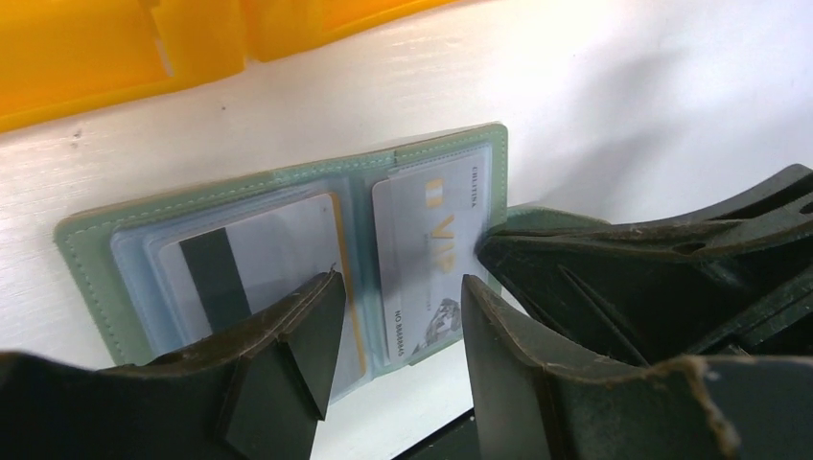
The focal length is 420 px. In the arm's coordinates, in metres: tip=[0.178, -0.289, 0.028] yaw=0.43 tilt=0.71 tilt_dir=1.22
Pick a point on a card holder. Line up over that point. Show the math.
Card holder: at (184, 258)
Going straight down, the gripper lands at: (375, 260)
Error right in the picture ≈ -0.065 m
Error up in the picture ≈ 0.017 m
Picture right, in the arm's axes = (cos(yaw), sin(yaw)) = (cos(0.43), sin(0.43)) = (0.909, 0.417)
Picture up, in the arm's axes = (-sin(yaw), cos(yaw)) = (-0.417, 0.909)
Move = error right × picture right + error up × picture up = -0.065 × (0.909, 0.417) + 0.017 × (-0.417, 0.909) = (-0.066, -0.012) m
Target = tip + move = (0.178, -0.289) + (-0.066, -0.012) = (0.112, -0.301) m
Distance to move = √((-0.066)² + (-0.012)²) = 0.067 m
Already lined up (within 0.02 m)? 0.067 ≥ 0.02, so no
